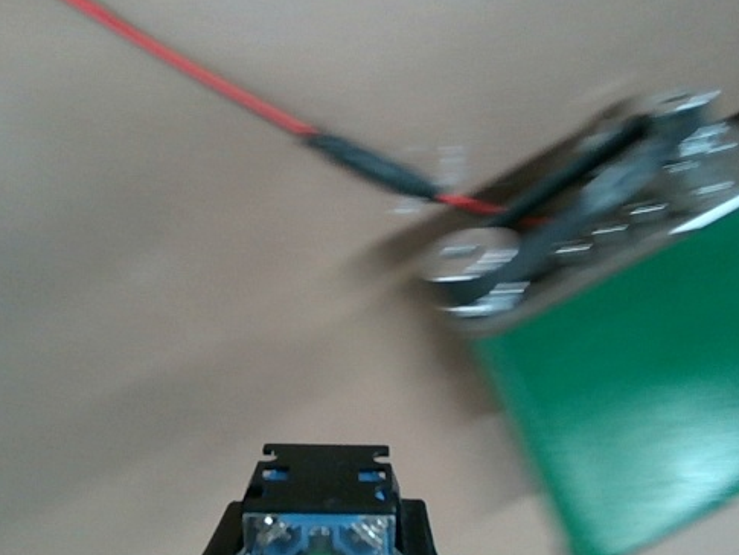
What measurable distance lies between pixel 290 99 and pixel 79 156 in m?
0.078

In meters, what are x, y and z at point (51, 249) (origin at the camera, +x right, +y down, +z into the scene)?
(-0.121, -0.011, 0.222)

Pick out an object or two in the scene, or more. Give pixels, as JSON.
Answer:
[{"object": "red wire", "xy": [177, 63]}]

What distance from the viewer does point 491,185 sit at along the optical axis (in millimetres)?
251

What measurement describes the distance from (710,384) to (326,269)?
16.1 centimetres

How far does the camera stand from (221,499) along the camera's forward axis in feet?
0.949

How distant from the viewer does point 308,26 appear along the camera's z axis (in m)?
0.211

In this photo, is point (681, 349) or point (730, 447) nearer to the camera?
point (681, 349)

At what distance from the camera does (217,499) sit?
0.289 metres

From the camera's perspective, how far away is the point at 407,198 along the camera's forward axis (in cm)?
24.5

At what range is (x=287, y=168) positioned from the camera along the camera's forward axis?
0.230m

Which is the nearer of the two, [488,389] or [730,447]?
[730,447]

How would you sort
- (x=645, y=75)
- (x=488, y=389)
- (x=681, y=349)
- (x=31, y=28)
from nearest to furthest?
(x=31, y=28) → (x=681, y=349) → (x=645, y=75) → (x=488, y=389)

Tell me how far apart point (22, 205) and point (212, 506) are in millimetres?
168

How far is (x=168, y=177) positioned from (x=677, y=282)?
0.614ft

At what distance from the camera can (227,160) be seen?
8.80 inches

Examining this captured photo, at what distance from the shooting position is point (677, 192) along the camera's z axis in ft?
0.695

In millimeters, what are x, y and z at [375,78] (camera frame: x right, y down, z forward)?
(2, -74, 223)
